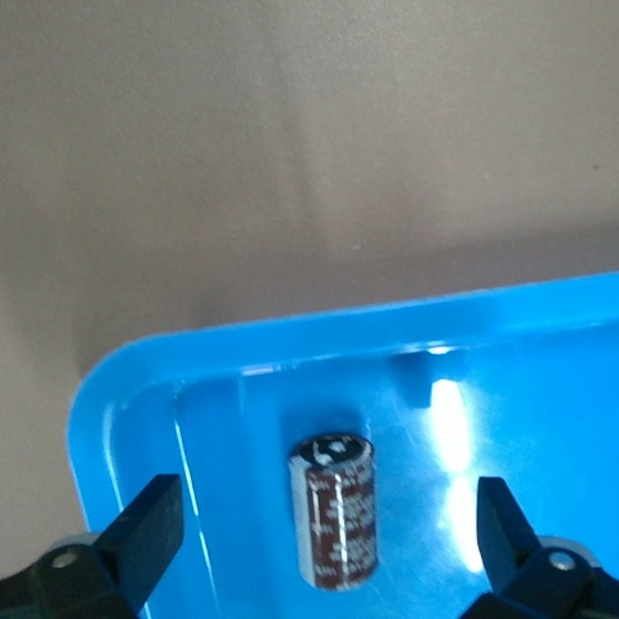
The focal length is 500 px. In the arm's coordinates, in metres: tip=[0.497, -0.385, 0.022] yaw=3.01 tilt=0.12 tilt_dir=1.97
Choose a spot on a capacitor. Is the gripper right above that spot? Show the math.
Capacitor: at (329, 464)
Going straight down, the gripper lands at: (330, 499)
Error right in the picture ≈ 0.001 m
Error up in the picture ≈ 0.011 m
Picture right, in the arm's axes = (cos(yaw), sin(yaw)) = (cos(3.01), sin(3.01)) = (-0.991, 0.131)
Picture up, in the arm's axes = (-sin(yaw), cos(yaw)) = (-0.131, -0.991)
Move = error right × picture right + error up × picture up = 0.001 × (-0.991, 0.131) + 0.011 × (-0.131, -0.991) = (-0.002, -0.011) m
New position = tip + move = (0.497, -0.385) + (-0.002, -0.011) = (0.495, -0.396) m
Length of the move = √((-0.002)² + (-0.011)²) = 0.011 m
Lined up (within 0.02 m)? 0.011 < 0.02, so yes
